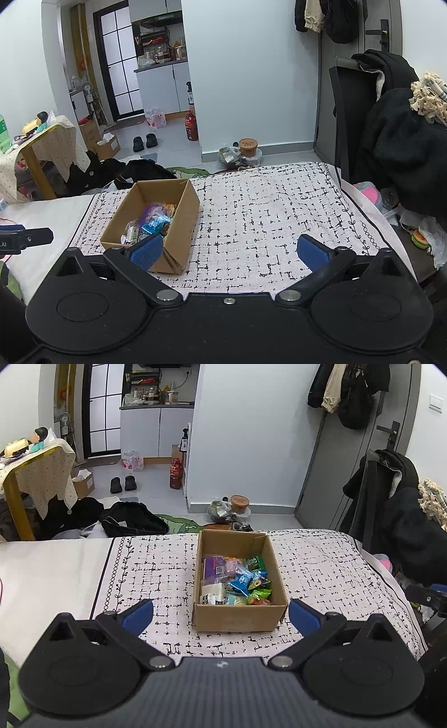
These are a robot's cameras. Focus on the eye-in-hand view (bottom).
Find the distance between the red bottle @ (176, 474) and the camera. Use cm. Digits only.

176.0

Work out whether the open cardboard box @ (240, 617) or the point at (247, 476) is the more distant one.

point at (247, 476)

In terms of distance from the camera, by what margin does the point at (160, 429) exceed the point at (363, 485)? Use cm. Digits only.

148.6

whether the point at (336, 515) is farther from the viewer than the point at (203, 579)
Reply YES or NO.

YES

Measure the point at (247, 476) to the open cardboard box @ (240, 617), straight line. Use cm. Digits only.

137.8

